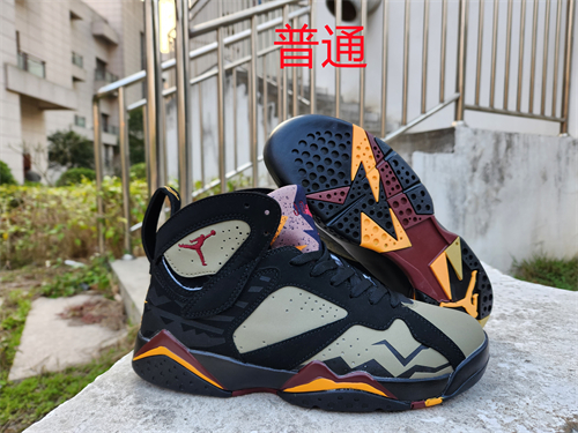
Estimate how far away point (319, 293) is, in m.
0.271
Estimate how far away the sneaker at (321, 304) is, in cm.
32.1
